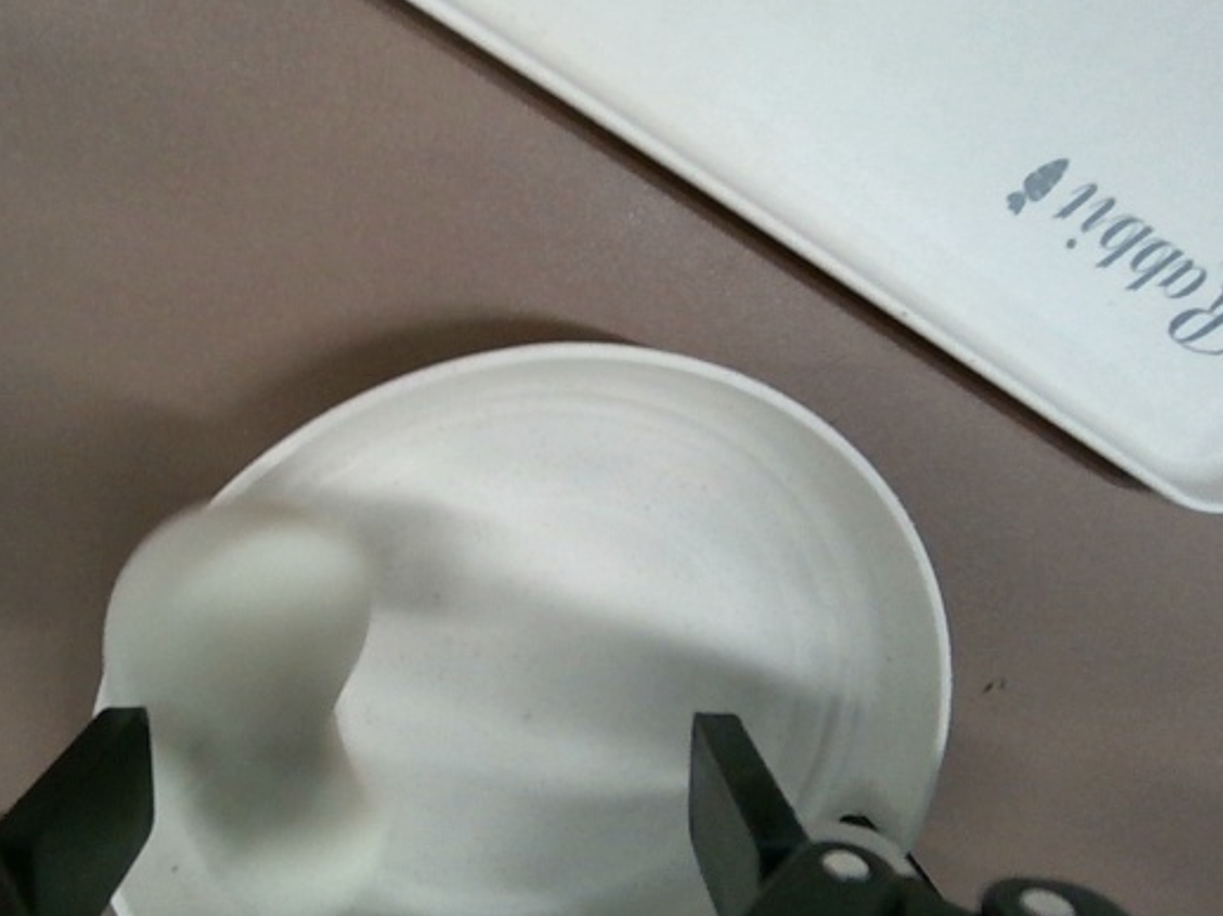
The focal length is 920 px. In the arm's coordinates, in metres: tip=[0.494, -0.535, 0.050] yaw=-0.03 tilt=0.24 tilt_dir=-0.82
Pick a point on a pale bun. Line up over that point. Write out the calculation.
Pale bun: pixel (240, 644)
Going straight down, the gripper lands at: (398, 644)
Offset right in the picture ~ -0.031 m
Offset up in the picture ~ 0.016 m
Picture right, in the arm's axes = (cos(yaw), sin(yaw)) = (cos(-0.03), sin(-0.03)) = (1.000, -0.030)
Picture up, in the arm's axes = (-sin(yaw), cos(yaw)) = (0.030, 1.000)
Move = offset right * picture right + offset up * picture up = -0.031 * (1.000, -0.030) + 0.016 * (0.030, 1.000) = (-0.031, 0.017) m
Goal = tip + move = (0.494, -0.535) + (-0.031, 0.017) = (0.463, -0.518) m
Length of the move = sqrt((-0.031)**2 + 0.017**2) = 0.035 m
Already lined up (within 0.02 m)? 0.035 >= 0.02, so no
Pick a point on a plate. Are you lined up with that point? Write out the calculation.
Plate: pixel (637, 552)
Going straight down, the gripper lands at: (398, 644)
Offset right in the picture ~ 0.055 m
Offset up in the picture ~ 0.019 m
Picture right, in the arm's axes = (cos(yaw), sin(yaw)) = (cos(-0.03), sin(-0.03)) = (1.000, -0.030)
Picture up, in the arm's axes = (-sin(yaw), cos(yaw)) = (0.030, 1.000)
Move = offset right * picture right + offset up * picture up = 0.055 * (1.000, -0.030) + 0.019 * (0.030, 1.000) = (0.056, 0.017) m
Goal = tip + move = (0.494, -0.535) + (0.056, 0.017) = (0.550, -0.518) m
Length of the move = sqrt(0.056**2 + 0.017**2) = 0.059 m
Lined up (within 0.02 m)? 0.059 >= 0.02, so no
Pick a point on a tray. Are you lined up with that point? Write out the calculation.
Tray: pixel (779, 76)
Going straight down, the gripper lands at: (398, 644)
Offset right in the picture ~ 0.086 m
Offset up in the picture ~ 0.122 m
Picture right, in the arm's axes = (cos(yaw), sin(yaw)) = (cos(-0.03), sin(-0.03)) = (1.000, -0.030)
Picture up, in the arm's axes = (-sin(yaw), cos(yaw)) = (0.030, 1.000)
Move = offset right * picture right + offset up * picture up = 0.086 * (1.000, -0.030) + 0.122 * (0.030, 1.000) = (0.090, 0.119) m
Goal = tip + move = (0.494, -0.535) + (0.090, 0.119) = (0.584, -0.416) m
Length of the move = sqrt(0.090**2 + 0.119**2) = 0.149 m
Lined up (within 0.02 m)? 0.149 >= 0.02, so no
